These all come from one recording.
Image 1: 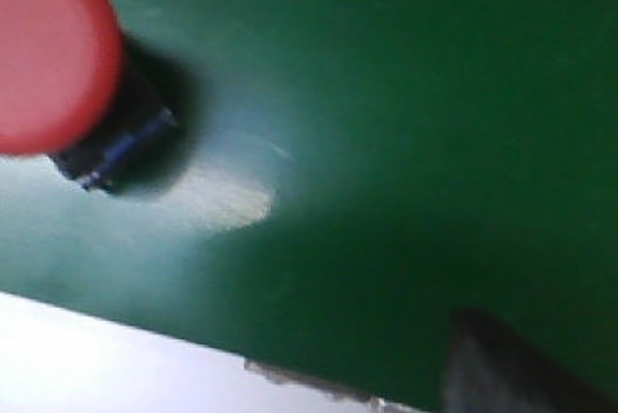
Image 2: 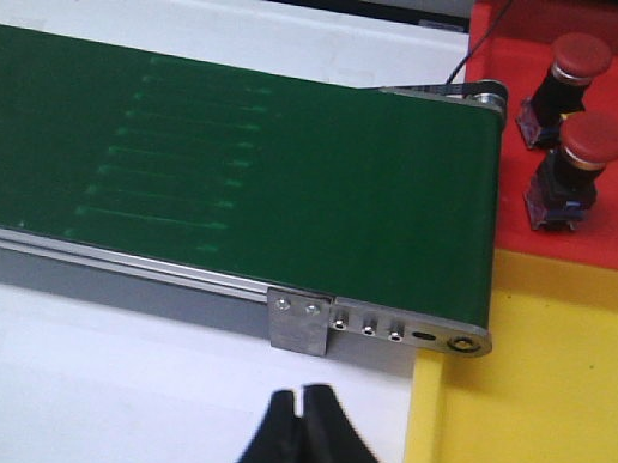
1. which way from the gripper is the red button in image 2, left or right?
right
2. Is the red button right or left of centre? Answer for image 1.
left
